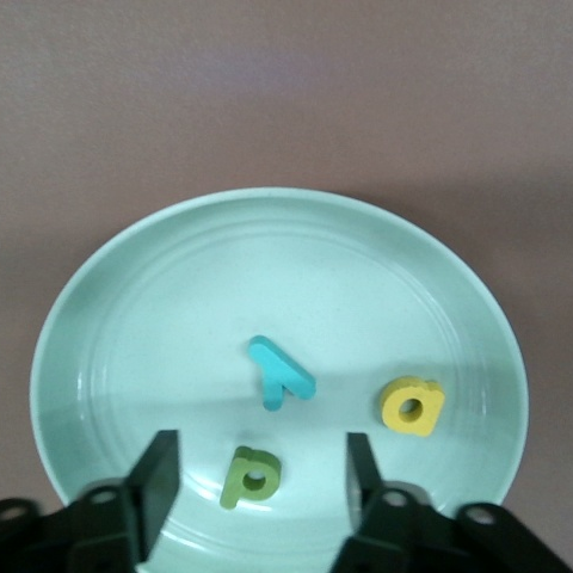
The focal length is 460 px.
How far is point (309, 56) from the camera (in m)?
0.17
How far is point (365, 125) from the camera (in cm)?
17.2
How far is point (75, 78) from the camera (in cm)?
17.0
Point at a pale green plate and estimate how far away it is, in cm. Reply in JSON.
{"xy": [362, 297], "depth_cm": 18.6}
